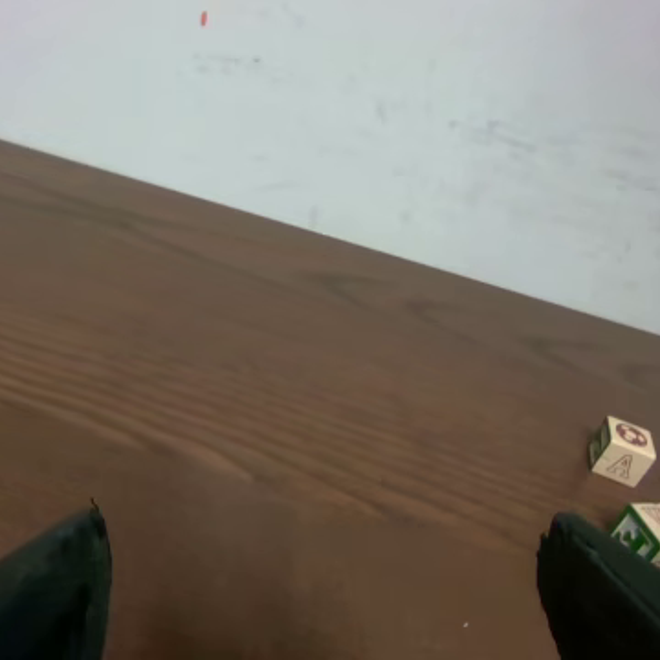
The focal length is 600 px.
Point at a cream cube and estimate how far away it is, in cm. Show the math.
Location: (622, 455)
Endpoints: (612, 477), (631, 426)
Size in the image = √((631 - 612)² + (477 - 426)²) = 54 px
True size ≈ 3.6 cm
Depth = focal length × true size / size in the image = 600 × 3.6 / 54 = 40.0 cm
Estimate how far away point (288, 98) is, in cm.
54.7
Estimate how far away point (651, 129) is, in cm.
52.2
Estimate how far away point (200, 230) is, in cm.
54.7
